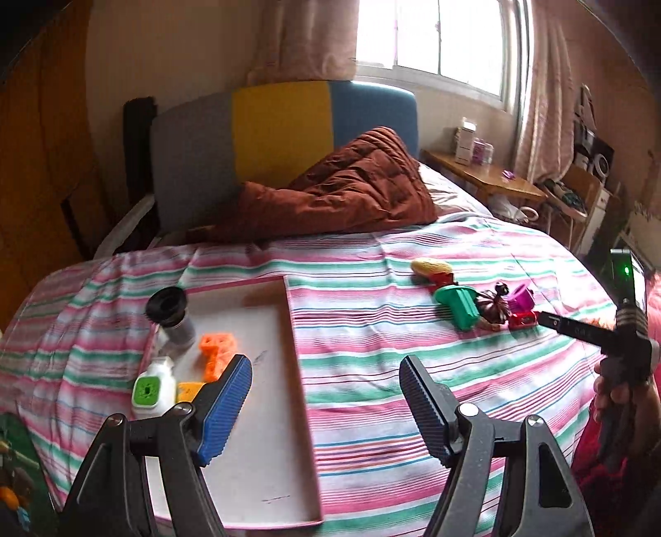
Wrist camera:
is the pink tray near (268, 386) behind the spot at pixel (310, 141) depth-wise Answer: no
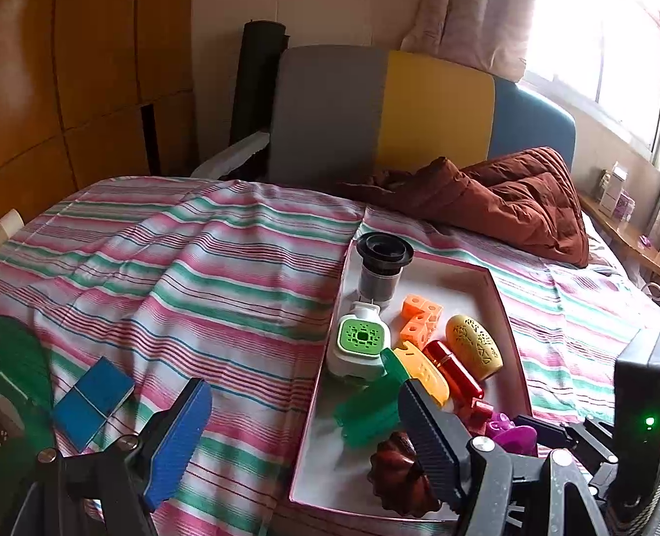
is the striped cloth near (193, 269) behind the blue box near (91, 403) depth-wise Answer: yes
